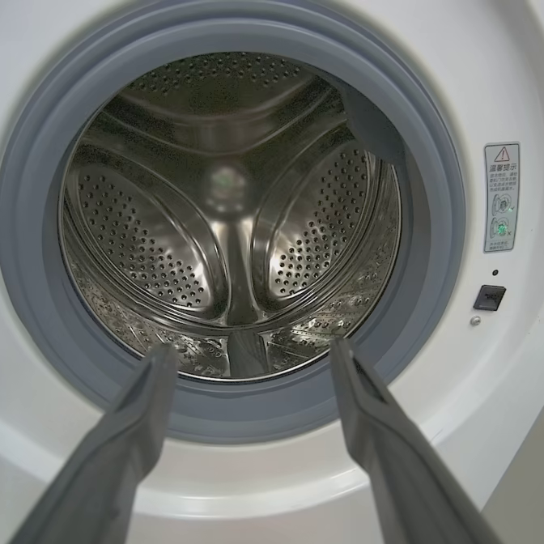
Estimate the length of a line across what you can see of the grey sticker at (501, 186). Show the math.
True size ≈ 8.3 cm
Endpoints: (501, 251), (502, 143)
Apparent size = sqrt((502 - 501)^2 + (251 - 143)^2) = 108 px
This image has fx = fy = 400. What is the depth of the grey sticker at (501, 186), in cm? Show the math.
Depth = focal length * true size / apparent size = 400 * 8.3 / 108 = 30.7 cm
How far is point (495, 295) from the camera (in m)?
0.33
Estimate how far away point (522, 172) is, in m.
0.28
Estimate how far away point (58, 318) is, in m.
0.29
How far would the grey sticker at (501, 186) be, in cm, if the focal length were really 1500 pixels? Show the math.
Depth = focal length * true size / apparent size = 1500 * 8.3 / 108 = 115.3 cm
